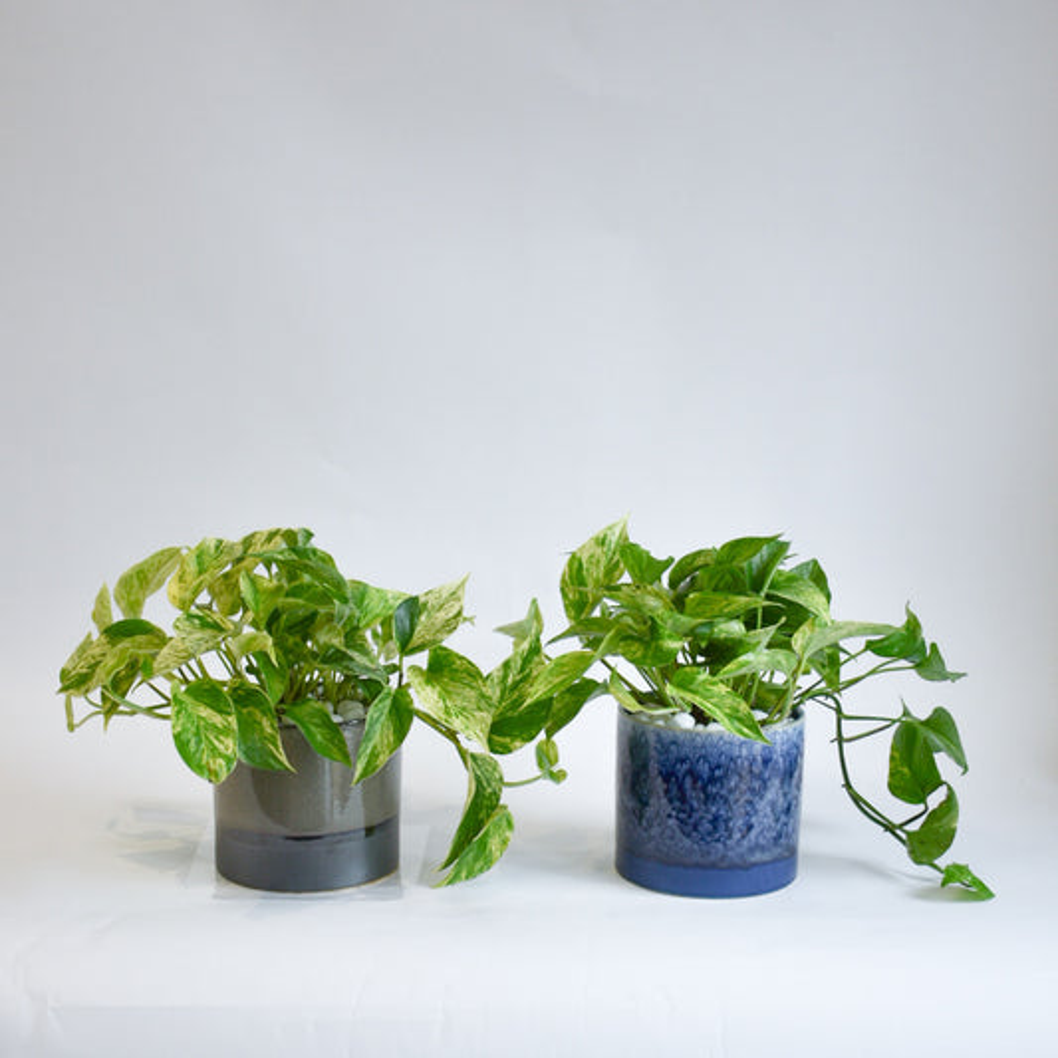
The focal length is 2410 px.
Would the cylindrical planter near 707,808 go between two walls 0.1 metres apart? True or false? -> False.
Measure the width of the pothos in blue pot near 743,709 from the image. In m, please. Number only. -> 0.28
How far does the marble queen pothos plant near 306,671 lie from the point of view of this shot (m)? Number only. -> 1.91
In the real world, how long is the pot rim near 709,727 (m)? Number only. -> 0.14
